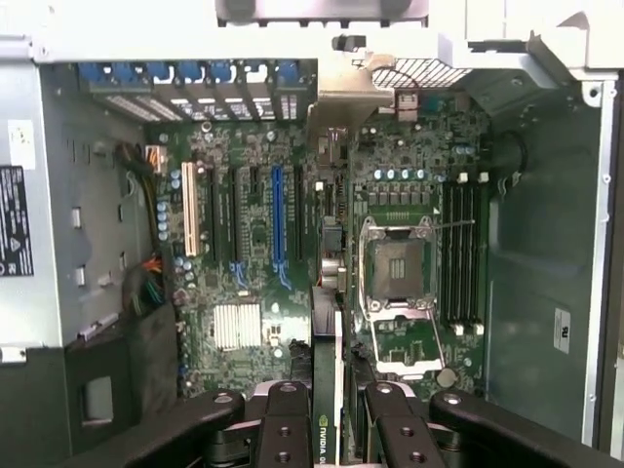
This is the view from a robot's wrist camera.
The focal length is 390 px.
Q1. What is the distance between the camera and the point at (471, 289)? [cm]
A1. 38.2 centimetres

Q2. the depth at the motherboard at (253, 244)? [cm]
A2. 37.1 centimetres

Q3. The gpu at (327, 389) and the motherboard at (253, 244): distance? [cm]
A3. 25.3 centimetres

